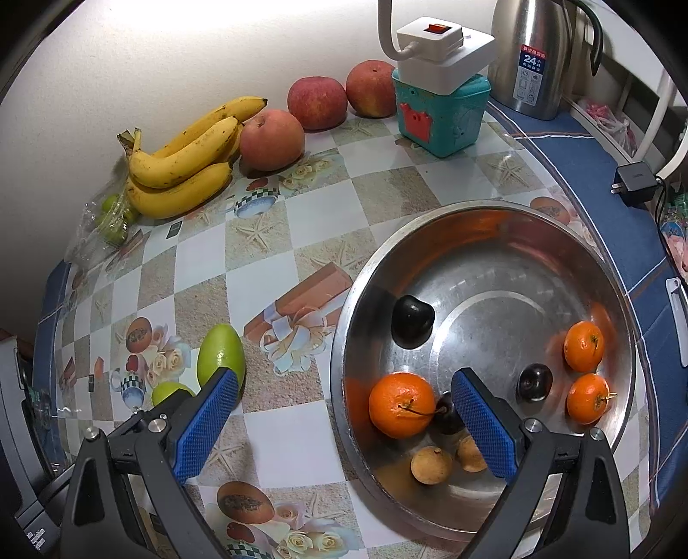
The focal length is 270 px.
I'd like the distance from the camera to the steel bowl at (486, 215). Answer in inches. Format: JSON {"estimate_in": 6.6}
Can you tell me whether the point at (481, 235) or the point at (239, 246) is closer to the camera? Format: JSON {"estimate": "point at (481, 235)"}
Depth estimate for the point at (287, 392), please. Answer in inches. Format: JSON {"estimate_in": 7.0}
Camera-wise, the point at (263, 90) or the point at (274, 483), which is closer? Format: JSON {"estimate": "point at (274, 483)"}
